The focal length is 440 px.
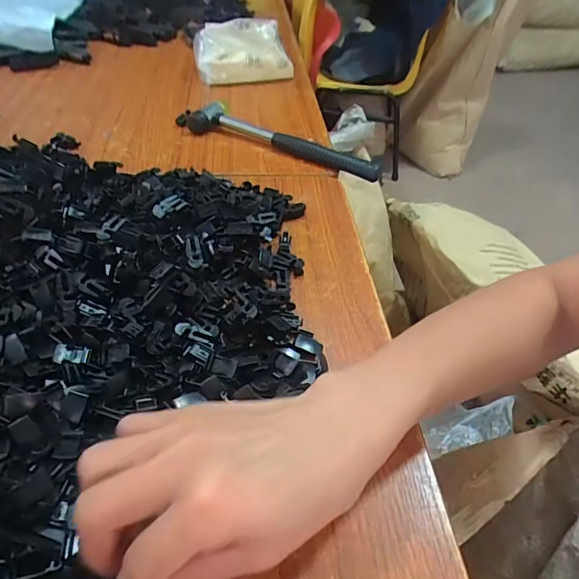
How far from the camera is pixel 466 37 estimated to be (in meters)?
1.632

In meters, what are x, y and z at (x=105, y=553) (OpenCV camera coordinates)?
(-0.074, 0.107, 0.179)

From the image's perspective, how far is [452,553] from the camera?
0.233 meters

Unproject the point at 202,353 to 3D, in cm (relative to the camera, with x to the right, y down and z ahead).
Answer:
(-5.9, 4.3, 29.7)

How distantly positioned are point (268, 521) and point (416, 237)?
2.776 ft

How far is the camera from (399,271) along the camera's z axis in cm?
111.1

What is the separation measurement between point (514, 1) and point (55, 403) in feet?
6.275

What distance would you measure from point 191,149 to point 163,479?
42.8 centimetres

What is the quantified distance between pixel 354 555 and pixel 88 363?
0.189 meters

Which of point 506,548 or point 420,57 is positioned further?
point 420,57

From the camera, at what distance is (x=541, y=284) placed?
0.289 metres

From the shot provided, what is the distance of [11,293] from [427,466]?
29.2 cm

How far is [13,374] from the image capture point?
0.257m

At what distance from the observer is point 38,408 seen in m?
0.247

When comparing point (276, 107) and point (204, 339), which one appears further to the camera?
point (276, 107)

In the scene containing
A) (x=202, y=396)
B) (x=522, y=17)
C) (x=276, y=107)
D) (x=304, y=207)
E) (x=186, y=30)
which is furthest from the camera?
(x=522, y=17)

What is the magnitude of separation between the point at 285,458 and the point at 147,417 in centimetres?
6.9

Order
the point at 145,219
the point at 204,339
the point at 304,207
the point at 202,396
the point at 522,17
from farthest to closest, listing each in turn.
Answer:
the point at 522,17 > the point at 304,207 > the point at 145,219 > the point at 204,339 > the point at 202,396

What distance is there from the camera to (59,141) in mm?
395

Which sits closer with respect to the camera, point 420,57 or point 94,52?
point 94,52

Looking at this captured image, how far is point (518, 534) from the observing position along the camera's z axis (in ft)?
1.205

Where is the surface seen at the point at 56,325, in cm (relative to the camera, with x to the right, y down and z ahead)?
(-15.1, 2.3, 28.8)

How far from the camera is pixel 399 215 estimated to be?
98.3cm
